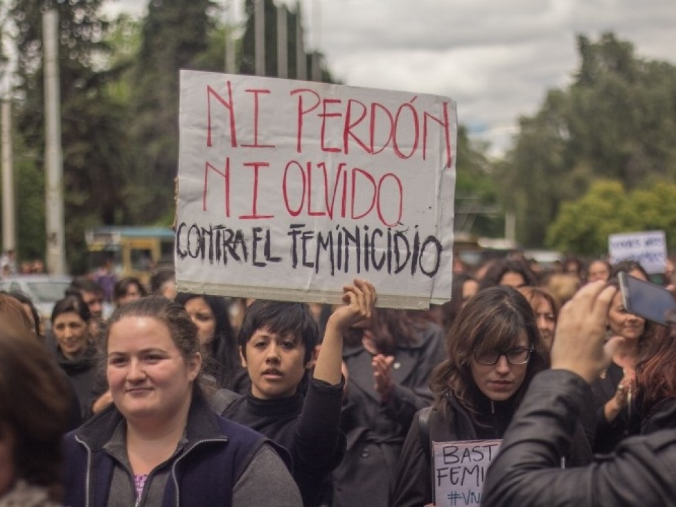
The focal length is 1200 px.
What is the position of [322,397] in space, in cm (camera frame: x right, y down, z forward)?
(-5, 44, 367)

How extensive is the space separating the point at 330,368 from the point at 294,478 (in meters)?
0.35

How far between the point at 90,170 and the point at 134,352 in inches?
1645

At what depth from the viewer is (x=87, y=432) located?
10.7 feet

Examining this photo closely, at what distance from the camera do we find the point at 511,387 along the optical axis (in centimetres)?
402

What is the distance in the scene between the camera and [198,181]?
4.05 m

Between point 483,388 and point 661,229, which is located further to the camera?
point 661,229

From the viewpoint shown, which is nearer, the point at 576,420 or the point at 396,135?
the point at 576,420

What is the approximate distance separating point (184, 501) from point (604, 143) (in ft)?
203

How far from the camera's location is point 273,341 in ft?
14.9

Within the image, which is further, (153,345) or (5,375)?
(153,345)

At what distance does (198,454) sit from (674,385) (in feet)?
5.18

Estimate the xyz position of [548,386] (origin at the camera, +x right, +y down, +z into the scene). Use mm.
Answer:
(431, 274, 2460)

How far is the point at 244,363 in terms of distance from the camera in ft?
15.9

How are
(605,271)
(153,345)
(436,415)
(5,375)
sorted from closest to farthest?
(5,375), (153,345), (436,415), (605,271)

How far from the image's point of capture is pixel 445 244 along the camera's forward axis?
4150mm

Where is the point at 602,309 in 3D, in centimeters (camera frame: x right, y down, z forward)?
(55, 12, 247)

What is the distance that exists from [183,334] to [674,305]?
4.72 feet

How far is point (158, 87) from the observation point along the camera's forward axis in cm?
5981

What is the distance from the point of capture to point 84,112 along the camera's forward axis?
4175 centimetres

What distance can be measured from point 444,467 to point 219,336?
8.14ft

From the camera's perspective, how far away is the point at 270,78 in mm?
4120

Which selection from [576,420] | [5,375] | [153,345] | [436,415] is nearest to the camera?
[5,375]
